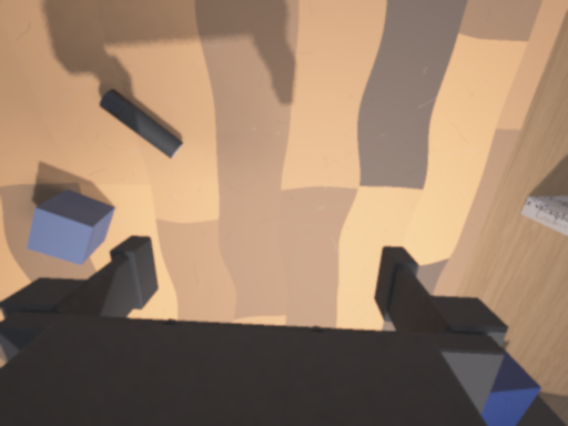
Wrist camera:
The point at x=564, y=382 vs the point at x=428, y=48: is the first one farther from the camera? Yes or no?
Yes.
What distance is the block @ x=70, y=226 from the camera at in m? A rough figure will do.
About 0.17 metres.
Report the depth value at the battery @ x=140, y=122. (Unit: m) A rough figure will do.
About 0.17 metres.
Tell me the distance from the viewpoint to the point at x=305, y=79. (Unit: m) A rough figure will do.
About 0.18 metres.
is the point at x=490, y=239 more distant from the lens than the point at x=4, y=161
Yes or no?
Yes.
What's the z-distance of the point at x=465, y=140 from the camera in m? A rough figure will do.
About 0.21 metres.
